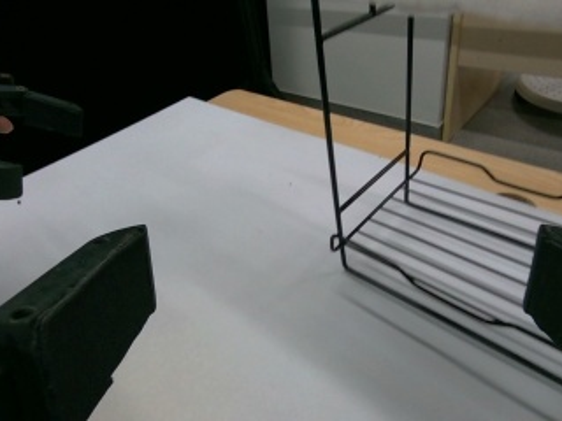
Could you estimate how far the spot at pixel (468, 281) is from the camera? 30cm
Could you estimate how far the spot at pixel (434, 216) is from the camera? 36cm
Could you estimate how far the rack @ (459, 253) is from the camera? 32cm
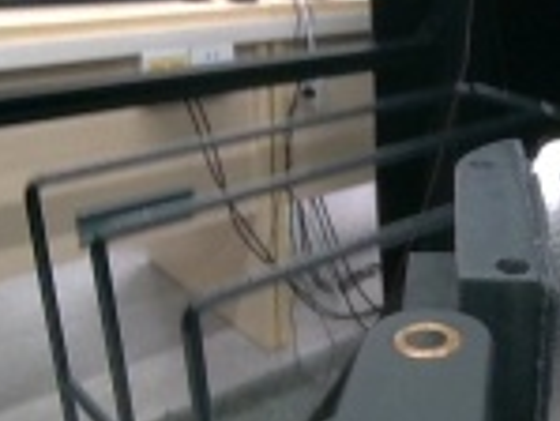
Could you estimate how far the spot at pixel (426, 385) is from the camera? 7cm
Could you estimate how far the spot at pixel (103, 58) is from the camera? 140cm
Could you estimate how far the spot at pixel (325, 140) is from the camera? 169cm
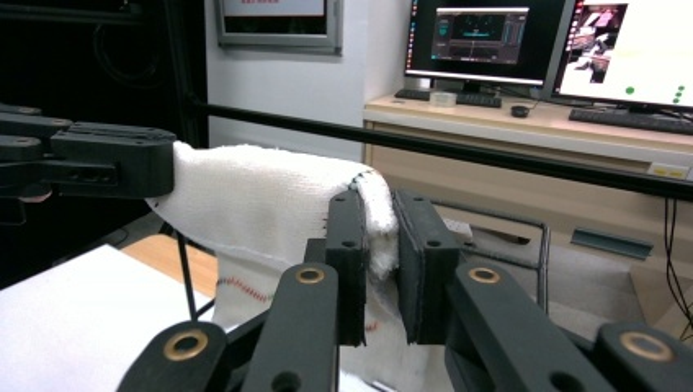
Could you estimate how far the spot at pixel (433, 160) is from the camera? 138cm
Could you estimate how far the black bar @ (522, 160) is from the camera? 90cm
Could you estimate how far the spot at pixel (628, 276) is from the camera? 163cm
